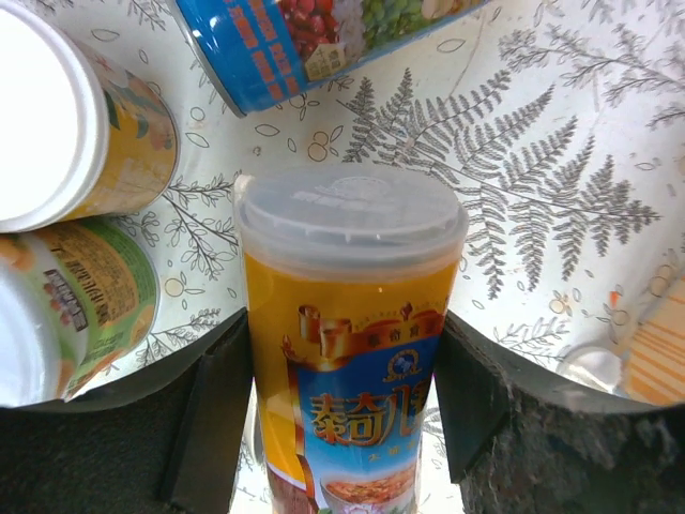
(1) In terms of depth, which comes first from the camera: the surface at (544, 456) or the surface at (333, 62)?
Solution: the surface at (544, 456)
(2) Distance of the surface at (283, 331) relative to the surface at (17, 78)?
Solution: approximately 10.1 cm
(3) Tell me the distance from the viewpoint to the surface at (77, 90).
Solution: approximately 11.6 cm
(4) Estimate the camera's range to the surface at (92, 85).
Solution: approximately 11.8 cm
